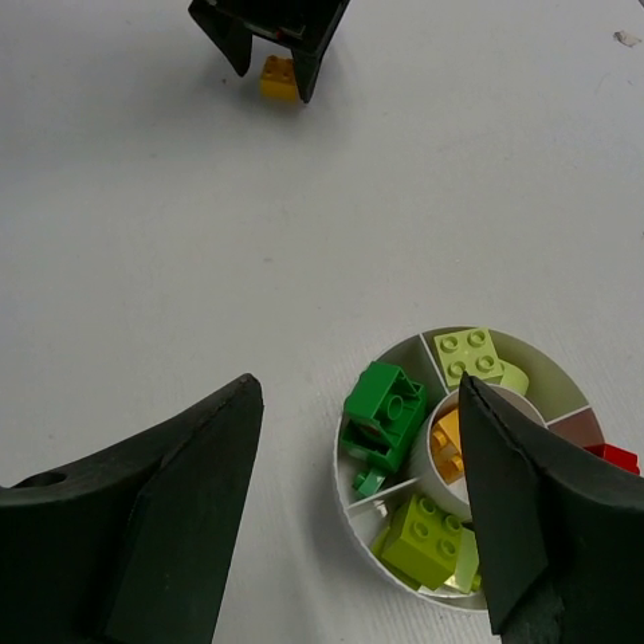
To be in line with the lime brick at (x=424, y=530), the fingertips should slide 2.7 cm to the right.
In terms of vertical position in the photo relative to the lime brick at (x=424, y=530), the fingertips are further up.
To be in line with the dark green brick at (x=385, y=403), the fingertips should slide 0.8 cm to the right.
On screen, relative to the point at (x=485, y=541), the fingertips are higher.
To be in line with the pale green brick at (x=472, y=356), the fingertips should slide 5.6 cm to the right.
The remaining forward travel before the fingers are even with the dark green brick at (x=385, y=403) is 5.9 cm.
